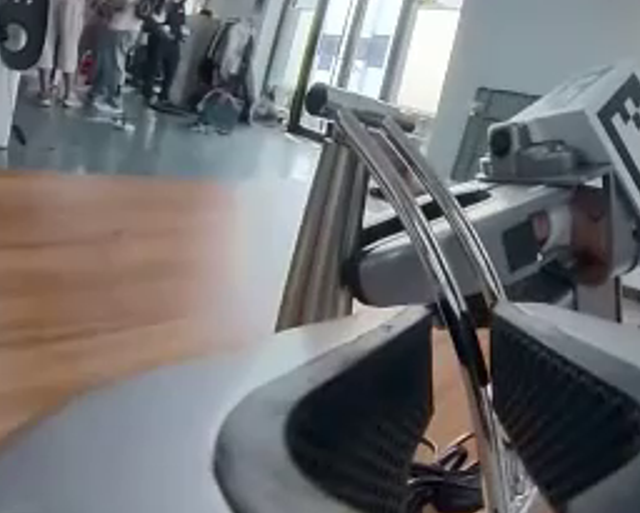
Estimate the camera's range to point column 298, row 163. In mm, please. I'd say 3831 mm.
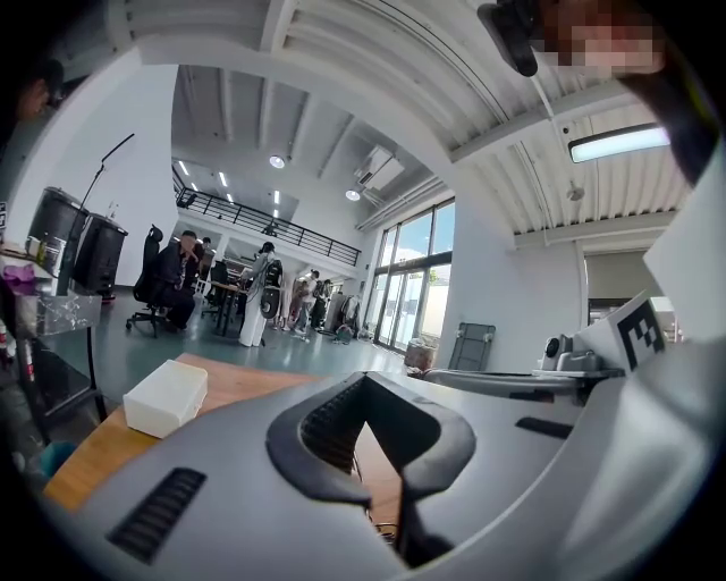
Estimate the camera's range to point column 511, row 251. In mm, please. I'd say 2391 mm.
